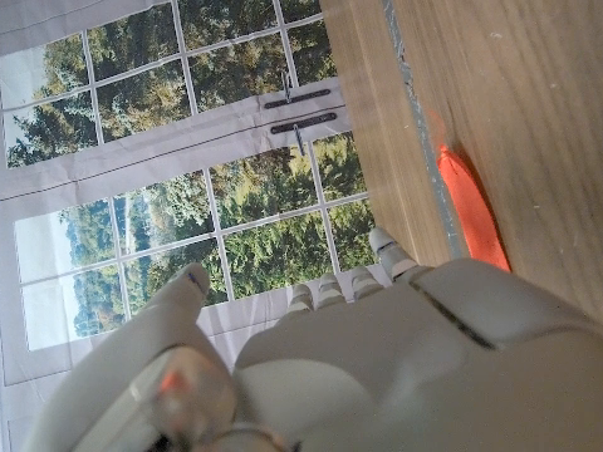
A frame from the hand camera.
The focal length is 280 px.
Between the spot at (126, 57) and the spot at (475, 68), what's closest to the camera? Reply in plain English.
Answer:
The nearer one is the spot at (475, 68).
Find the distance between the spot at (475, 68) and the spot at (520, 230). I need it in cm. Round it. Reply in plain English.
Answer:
Roughly 9 cm.
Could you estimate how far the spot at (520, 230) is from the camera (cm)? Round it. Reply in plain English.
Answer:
Close to 16 cm.
